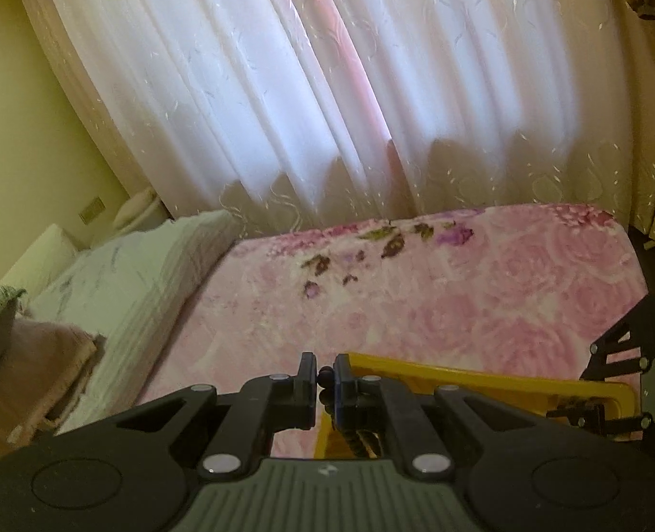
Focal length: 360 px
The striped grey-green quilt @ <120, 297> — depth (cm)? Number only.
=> 70.7
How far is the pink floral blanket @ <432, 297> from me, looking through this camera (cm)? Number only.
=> 50.9
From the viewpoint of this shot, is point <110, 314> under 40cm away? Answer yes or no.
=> no
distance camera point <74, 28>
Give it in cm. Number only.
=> 110.0
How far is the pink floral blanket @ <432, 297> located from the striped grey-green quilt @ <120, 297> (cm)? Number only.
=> 65.1
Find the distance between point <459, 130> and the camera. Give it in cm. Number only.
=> 103.3
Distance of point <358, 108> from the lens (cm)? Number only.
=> 105.3
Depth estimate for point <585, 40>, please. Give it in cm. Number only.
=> 64.4
